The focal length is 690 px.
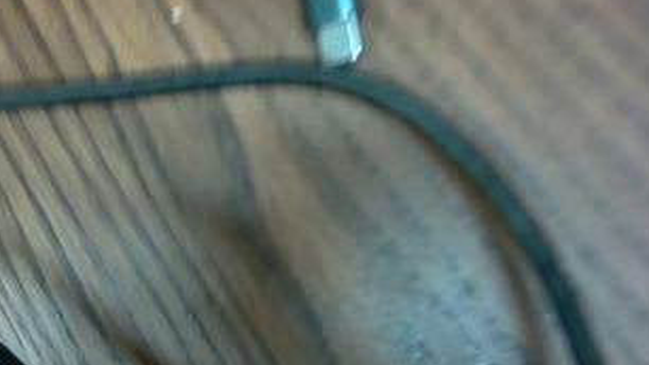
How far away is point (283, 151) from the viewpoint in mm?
132

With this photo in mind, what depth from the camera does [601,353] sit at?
13.2cm

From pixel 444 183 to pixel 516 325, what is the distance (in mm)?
28

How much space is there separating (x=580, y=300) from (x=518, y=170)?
25 mm

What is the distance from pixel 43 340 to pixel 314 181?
0.198 ft

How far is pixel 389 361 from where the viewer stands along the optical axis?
0.128 metres

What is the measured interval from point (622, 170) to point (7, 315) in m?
0.117

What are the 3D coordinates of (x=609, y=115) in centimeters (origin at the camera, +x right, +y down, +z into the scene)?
(5.0, -1.2, 13.8)

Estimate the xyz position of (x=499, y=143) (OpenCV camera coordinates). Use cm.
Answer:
(3.1, -0.7, 13.6)

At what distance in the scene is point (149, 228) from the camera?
0.421 feet

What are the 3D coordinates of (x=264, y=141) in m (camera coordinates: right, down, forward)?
(-0.012, -0.008, 0.132)

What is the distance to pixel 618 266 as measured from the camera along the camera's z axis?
0.134m

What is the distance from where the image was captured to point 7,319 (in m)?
0.124

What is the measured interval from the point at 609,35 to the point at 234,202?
75mm

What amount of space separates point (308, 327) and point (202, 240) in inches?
1.00

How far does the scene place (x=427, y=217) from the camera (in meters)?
0.133

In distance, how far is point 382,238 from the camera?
0.131 m

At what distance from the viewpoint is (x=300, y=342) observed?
0.128 metres
